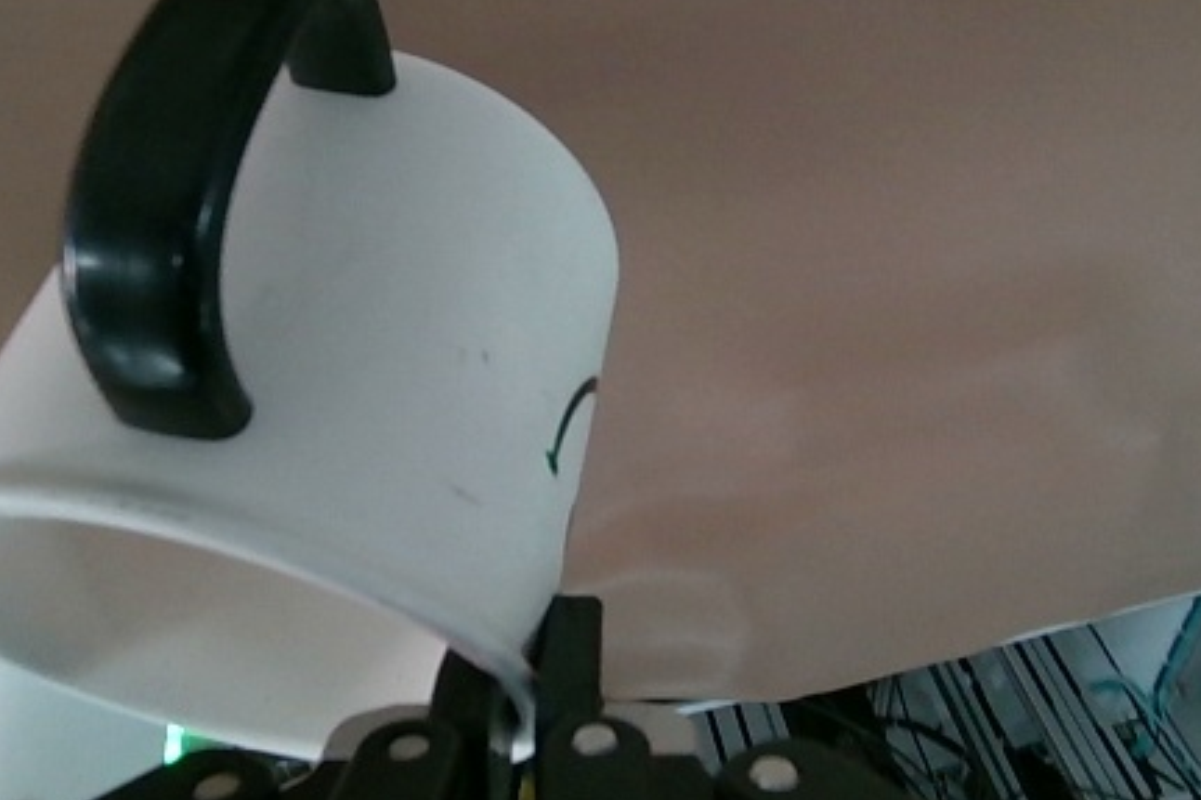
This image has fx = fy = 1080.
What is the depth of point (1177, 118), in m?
0.536
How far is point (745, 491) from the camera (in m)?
0.644
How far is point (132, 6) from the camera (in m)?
0.396
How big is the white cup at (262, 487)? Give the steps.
Actual size: about 12.3 cm
Edge pixels: (137, 712), (486, 90)
Size in the image = sqrt((486 - 137)^2 + (712 - 90)^2) = 713 px
